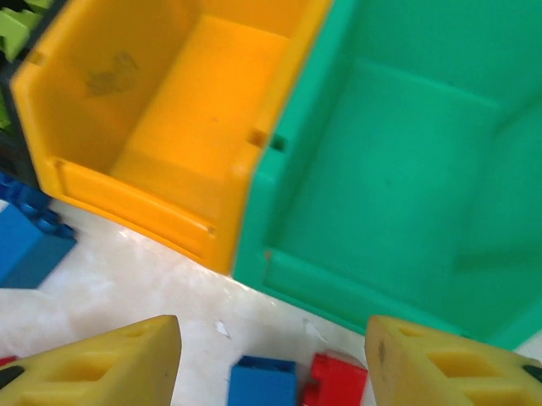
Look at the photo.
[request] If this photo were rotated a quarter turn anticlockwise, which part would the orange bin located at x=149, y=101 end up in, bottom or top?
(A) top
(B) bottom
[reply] (B)
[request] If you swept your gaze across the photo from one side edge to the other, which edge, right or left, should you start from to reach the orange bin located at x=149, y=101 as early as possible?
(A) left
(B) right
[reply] (A)
